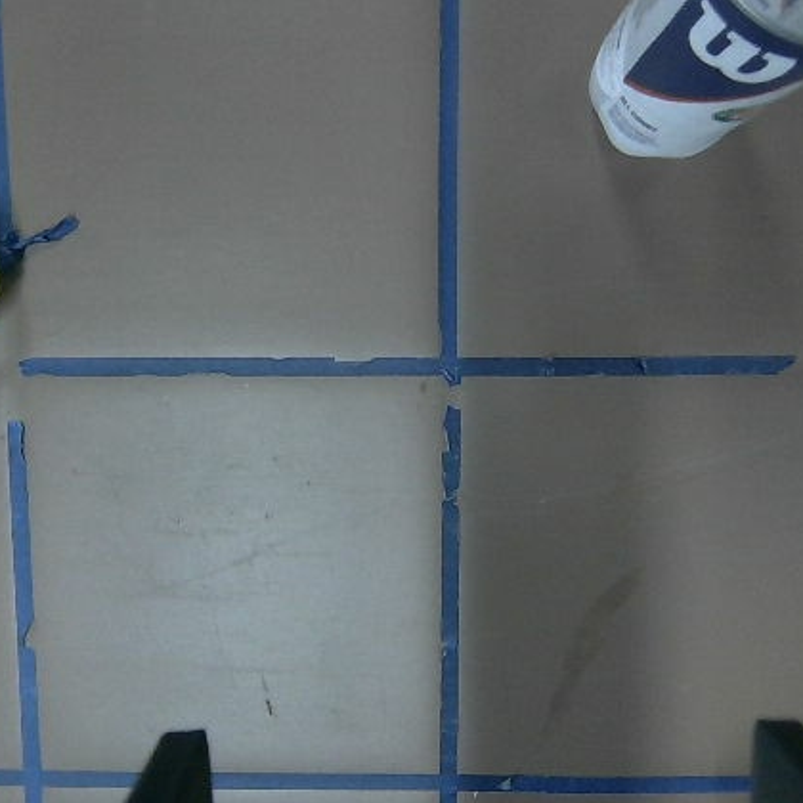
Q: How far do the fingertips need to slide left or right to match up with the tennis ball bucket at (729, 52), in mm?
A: right by 93 mm
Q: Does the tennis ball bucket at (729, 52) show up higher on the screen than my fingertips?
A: yes
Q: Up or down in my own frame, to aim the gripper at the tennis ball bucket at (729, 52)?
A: up
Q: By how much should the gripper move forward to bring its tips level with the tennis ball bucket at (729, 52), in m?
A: around 0.144 m
